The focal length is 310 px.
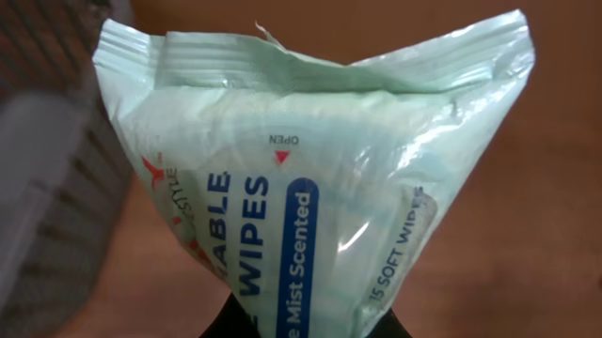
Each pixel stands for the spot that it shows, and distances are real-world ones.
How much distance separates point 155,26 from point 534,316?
958 millimetres

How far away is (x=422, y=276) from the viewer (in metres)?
0.57

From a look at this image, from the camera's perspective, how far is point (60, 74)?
0.49 m

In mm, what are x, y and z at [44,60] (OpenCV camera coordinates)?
(-397, -169, 467)

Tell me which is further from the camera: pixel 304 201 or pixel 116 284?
pixel 116 284

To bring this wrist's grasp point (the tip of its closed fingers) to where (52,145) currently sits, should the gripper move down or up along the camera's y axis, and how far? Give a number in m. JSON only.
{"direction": "up", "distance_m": 0.074}

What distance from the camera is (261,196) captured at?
68 mm

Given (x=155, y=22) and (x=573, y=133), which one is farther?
(x=573, y=133)

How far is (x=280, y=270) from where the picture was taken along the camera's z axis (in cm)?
6.2

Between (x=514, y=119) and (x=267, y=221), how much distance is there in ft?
2.93

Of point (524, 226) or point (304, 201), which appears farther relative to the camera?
point (524, 226)

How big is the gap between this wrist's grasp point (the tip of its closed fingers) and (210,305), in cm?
45.9

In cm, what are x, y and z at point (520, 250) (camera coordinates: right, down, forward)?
(46.1, 16.9, 63.6)

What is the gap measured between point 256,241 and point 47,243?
0.38 m

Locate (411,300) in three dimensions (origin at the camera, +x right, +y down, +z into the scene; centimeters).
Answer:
(20.1, 24.0, 55.5)

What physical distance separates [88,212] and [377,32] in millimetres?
597

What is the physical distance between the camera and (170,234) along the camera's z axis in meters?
0.51

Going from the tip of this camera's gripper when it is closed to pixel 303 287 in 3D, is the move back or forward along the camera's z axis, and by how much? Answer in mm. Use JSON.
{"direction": "back", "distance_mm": 34}

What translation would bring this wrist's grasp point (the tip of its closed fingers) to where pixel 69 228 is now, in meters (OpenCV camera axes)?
(-0.276, 0.036, 0.265)

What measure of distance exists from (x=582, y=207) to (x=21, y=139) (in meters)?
1.14

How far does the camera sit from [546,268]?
63.4 cm

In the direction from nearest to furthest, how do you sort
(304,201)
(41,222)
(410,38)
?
(304,201), (41,222), (410,38)

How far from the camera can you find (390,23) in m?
0.60

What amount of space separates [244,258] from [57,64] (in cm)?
58.2

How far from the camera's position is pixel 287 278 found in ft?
0.20

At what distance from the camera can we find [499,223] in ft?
2.12

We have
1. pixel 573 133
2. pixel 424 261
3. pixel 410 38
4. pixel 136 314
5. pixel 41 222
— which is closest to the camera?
pixel 41 222
